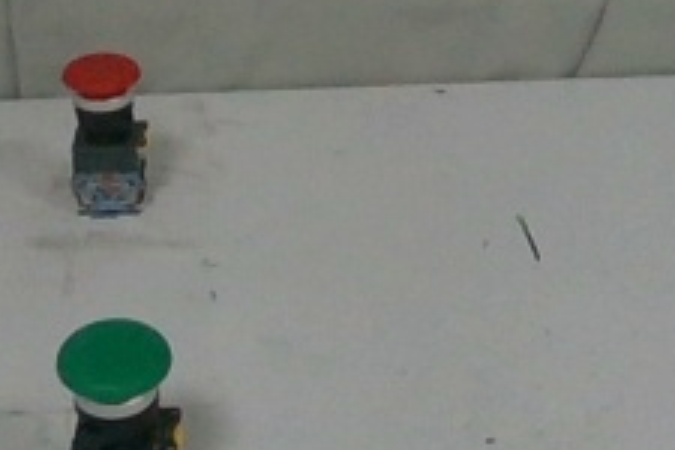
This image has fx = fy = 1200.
- Find the true width of the green button at (x=115, y=361).
- Approx. 0.036 metres.
- Which has the lower depth value, the green button at (x=115, y=361) or the red-capped button at (x=94, y=76)?
- The green button.
